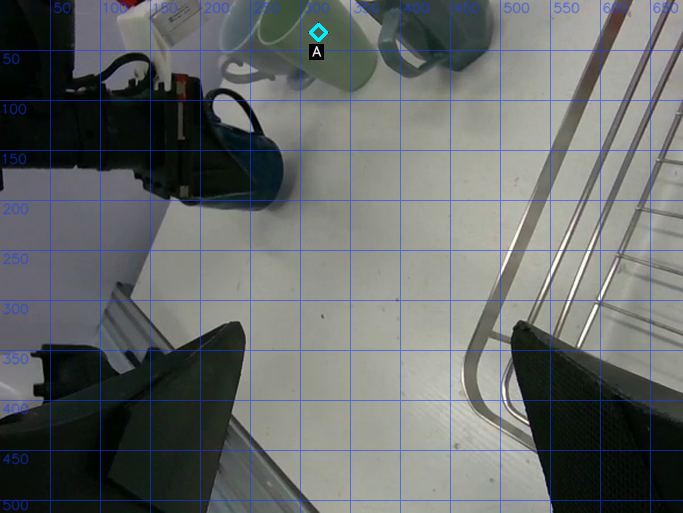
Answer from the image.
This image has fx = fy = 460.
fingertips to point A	35 centimetres
